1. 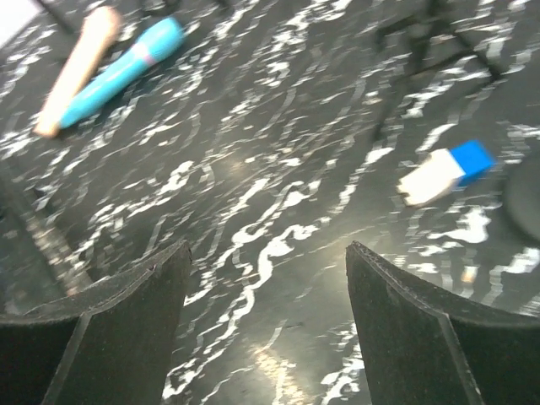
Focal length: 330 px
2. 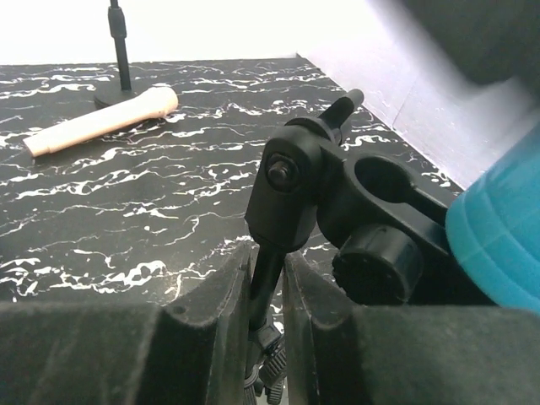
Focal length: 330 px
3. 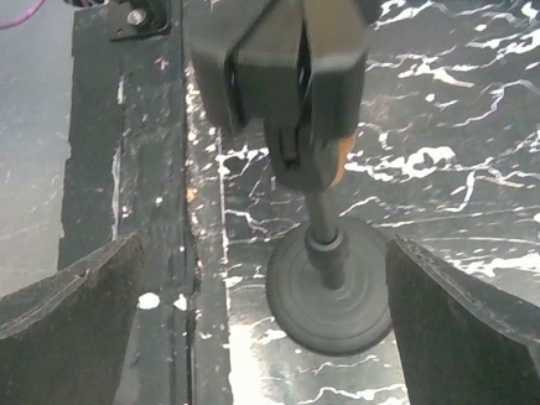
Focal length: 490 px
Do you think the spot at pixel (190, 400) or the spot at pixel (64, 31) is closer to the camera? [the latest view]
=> spot at pixel (190, 400)
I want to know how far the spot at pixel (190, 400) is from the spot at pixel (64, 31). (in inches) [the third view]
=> 16.2
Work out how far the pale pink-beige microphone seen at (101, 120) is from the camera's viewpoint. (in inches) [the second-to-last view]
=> 19.4
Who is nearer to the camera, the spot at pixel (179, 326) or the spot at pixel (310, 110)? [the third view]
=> spot at pixel (310, 110)
